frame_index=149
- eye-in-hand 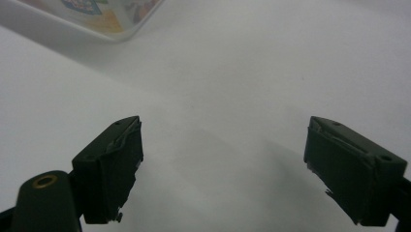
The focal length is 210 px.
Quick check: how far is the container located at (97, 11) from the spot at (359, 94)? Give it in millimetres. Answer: 182 millimetres
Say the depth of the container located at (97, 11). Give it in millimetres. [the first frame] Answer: 140 millimetres
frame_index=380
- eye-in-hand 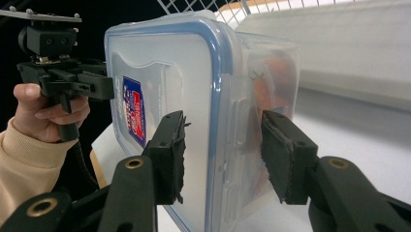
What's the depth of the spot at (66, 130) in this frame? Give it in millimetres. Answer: 277 millimetres
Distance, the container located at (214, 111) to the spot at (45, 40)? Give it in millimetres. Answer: 249 millimetres
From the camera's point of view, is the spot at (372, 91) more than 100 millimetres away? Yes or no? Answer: Yes
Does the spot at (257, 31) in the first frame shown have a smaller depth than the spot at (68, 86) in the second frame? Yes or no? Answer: Yes
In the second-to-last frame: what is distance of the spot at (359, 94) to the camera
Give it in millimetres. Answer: 137 millimetres
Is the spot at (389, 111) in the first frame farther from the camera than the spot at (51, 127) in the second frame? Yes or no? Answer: No
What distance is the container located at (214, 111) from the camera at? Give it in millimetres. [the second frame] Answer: 87 millimetres
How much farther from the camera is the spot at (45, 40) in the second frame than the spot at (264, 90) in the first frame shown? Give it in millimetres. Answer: 93 millimetres
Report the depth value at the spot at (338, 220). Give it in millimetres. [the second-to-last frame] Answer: 110 millimetres
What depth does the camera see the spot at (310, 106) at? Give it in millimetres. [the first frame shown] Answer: 136 millimetres
